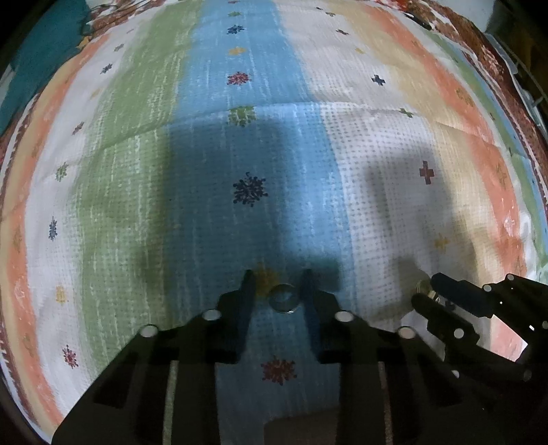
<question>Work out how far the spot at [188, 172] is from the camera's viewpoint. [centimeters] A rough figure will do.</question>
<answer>13 centimeters or so.</answer>
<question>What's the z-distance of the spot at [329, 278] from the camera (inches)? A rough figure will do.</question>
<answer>Estimated at 5 inches.</answer>
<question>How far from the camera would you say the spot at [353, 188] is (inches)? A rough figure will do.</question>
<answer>That's 5 inches.</answer>
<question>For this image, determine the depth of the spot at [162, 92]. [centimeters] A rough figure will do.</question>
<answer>The camera is 15 centimeters from the spot at [162, 92].</answer>
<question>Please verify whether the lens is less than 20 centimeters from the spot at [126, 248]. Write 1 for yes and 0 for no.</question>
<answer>1</answer>
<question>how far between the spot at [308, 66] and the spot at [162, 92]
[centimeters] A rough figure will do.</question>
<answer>Somewhere around 14 centimeters.</answer>
